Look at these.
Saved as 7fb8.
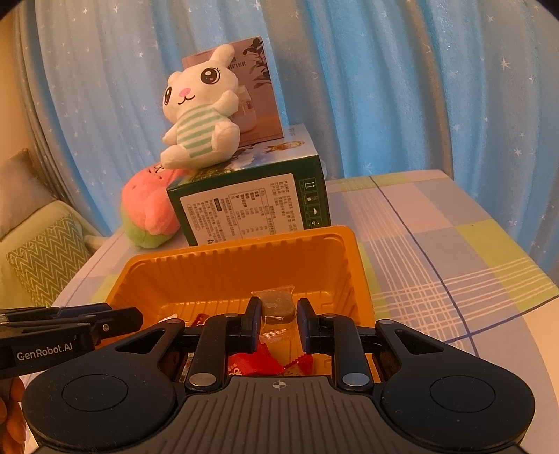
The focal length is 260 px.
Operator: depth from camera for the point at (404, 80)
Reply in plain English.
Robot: 44.3 cm, roughly.
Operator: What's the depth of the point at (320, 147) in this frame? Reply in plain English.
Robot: The camera is 54.0 cm from the point at (320, 147).
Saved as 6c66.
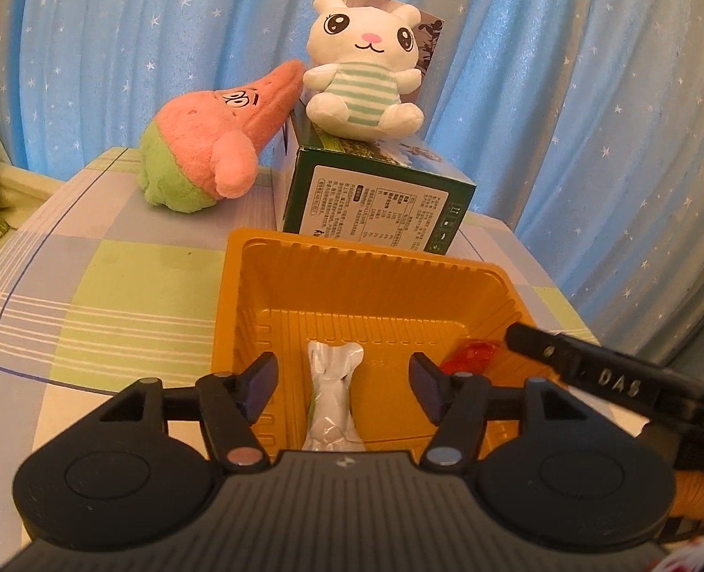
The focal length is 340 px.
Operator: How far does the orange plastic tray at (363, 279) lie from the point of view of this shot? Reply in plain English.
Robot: I'd estimate 30.1 cm.
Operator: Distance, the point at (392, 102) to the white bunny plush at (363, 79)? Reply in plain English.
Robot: Best guess: 3.8 cm.
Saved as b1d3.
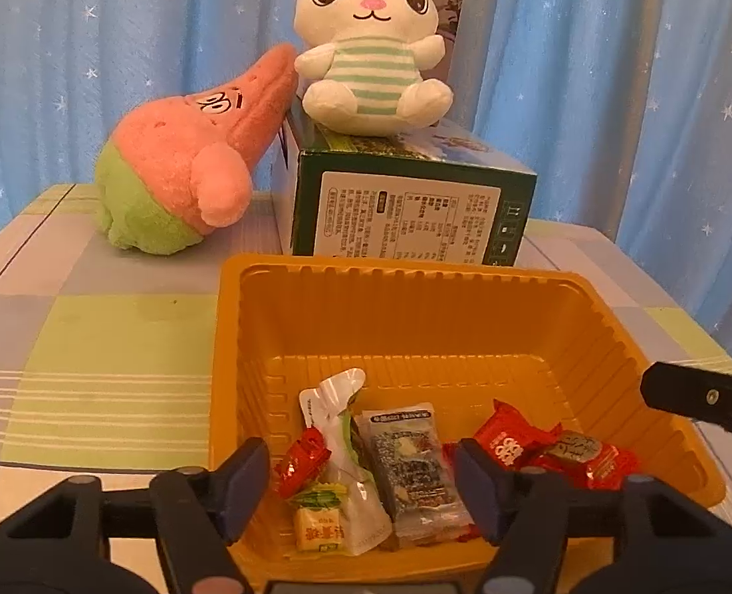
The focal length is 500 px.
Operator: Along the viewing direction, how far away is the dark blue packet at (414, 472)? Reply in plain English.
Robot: Depth: 25.2 cm.
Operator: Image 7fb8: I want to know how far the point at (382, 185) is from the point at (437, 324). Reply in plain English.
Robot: I get 32.5 cm.
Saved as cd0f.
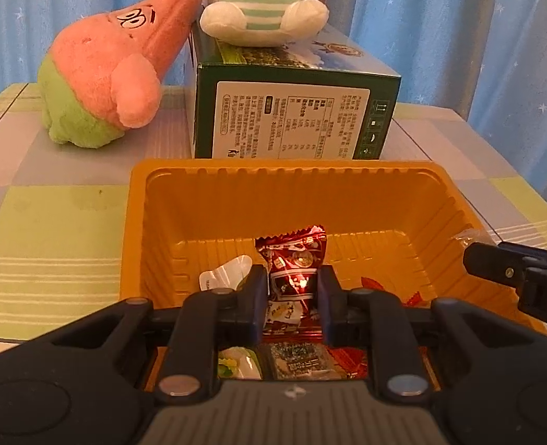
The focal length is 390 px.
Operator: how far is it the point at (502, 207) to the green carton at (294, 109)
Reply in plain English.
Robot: ~30.1 cm
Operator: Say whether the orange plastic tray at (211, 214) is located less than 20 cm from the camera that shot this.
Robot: no
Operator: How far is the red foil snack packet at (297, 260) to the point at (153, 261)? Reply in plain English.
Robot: Roughly 12.9 cm.
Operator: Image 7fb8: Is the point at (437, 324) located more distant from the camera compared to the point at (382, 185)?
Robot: no
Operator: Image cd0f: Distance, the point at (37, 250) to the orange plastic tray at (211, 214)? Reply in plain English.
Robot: About 15.7 cm, straight-line.
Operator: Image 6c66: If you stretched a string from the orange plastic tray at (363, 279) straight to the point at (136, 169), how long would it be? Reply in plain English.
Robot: Around 38.9 cm, point to point.
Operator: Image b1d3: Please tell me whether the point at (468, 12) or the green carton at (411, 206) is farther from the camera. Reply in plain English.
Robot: The point at (468, 12), it's more distant.
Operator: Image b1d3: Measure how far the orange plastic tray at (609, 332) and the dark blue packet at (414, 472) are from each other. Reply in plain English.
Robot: Looks like 17.9 cm.
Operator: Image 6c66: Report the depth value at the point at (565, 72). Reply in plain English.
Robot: The camera is 44.8 cm from the point at (565, 72).
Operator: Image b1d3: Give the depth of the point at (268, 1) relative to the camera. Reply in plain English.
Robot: Approximately 62.8 cm.
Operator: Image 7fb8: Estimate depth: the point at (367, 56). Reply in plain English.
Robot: 47.2 cm or so.
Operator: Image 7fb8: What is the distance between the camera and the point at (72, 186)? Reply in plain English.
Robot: Around 102.4 cm.
